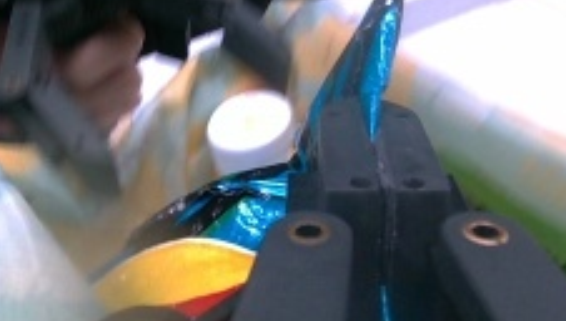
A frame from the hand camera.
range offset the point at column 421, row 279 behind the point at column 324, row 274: 2.1 cm.
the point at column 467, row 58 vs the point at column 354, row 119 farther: The point at column 467, row 58.
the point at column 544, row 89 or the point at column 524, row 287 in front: The point at column 524, row 287.
